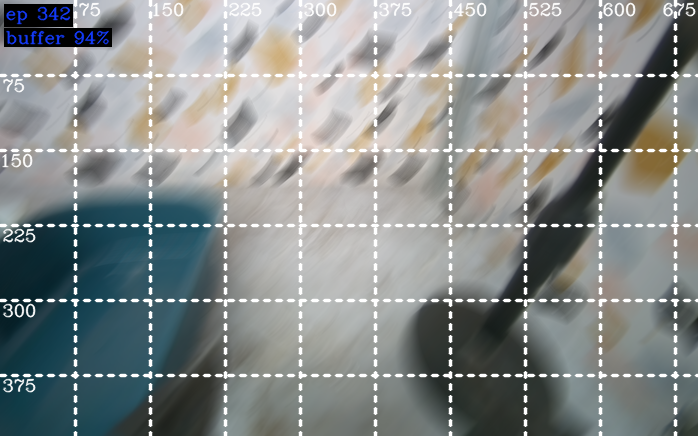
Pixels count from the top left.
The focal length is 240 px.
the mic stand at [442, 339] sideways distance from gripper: 83 mm to the right
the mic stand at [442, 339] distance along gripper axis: 81 mm
